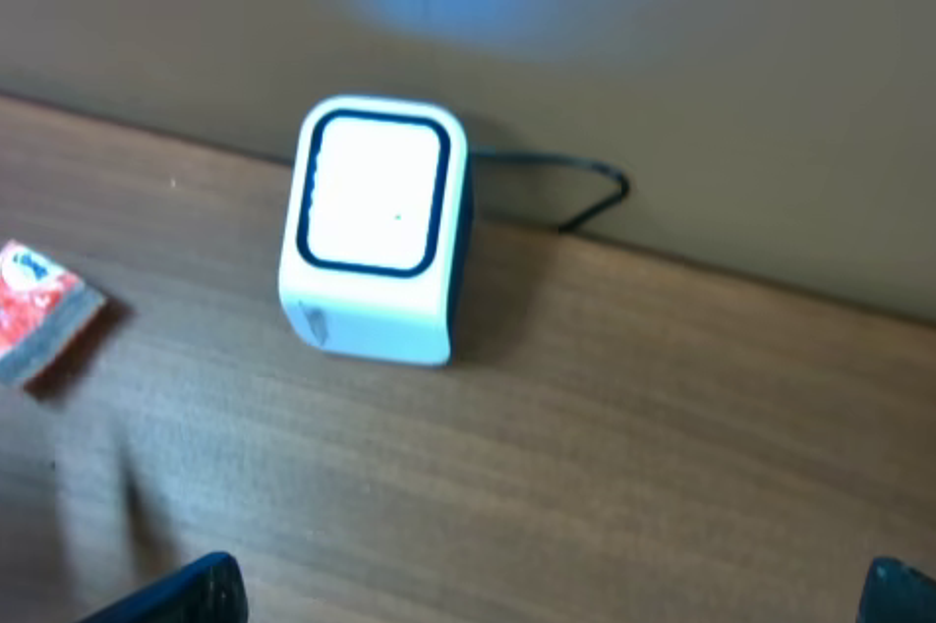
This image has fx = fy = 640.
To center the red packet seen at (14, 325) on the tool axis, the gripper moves 29.4 centimetres left and 5.8 centimetres down.
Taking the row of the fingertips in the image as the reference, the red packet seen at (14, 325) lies above it.
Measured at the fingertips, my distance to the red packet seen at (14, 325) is 38.7 centimetres.
